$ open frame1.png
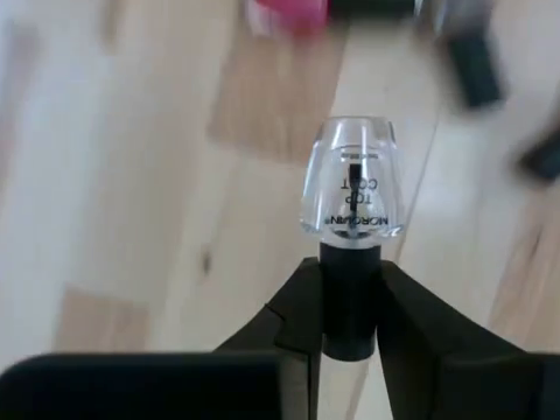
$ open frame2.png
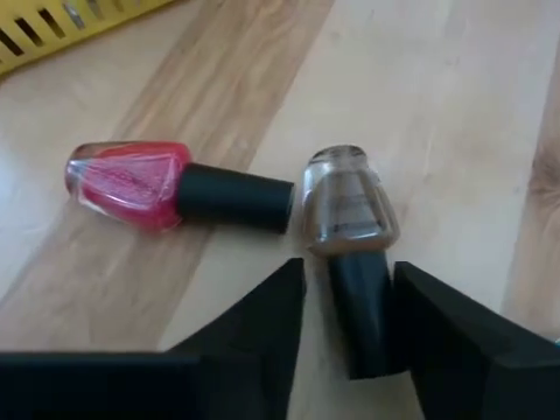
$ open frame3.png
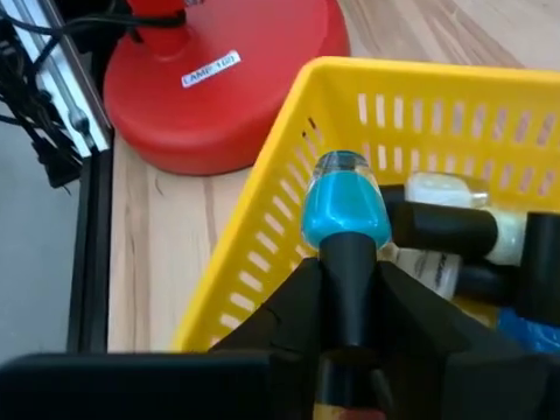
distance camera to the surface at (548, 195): 13.0 centimeters.
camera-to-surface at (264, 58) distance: 19.7 centimeters.
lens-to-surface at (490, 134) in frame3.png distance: 12.5 centimeters.
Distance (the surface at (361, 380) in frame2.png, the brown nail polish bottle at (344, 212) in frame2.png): 4.6 centimeters.
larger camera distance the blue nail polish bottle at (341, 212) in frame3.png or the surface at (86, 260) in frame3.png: The surface at (86, 260) in frame3.png.
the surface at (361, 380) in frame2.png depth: 10.0 centimeters.
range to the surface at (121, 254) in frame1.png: 16.1 centimeters.
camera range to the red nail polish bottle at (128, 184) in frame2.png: 10.6 centimeters.
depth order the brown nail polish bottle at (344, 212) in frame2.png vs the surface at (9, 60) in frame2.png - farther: The surface at (9, 60) in frame2.png.
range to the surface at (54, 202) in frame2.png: 12.0 centimeters.
